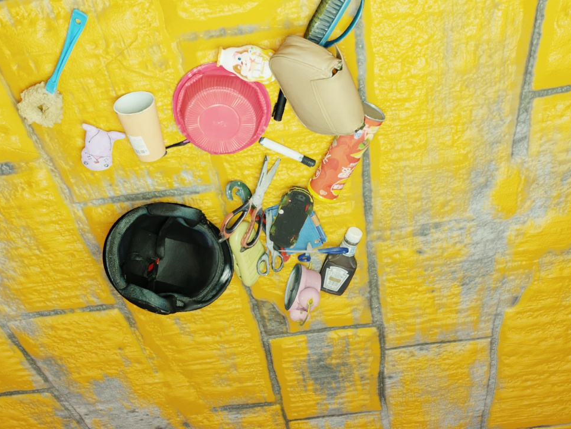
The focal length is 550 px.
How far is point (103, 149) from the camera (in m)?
1.089
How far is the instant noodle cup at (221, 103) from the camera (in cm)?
104.5
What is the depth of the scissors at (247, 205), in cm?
116.2
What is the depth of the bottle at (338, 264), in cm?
132.8
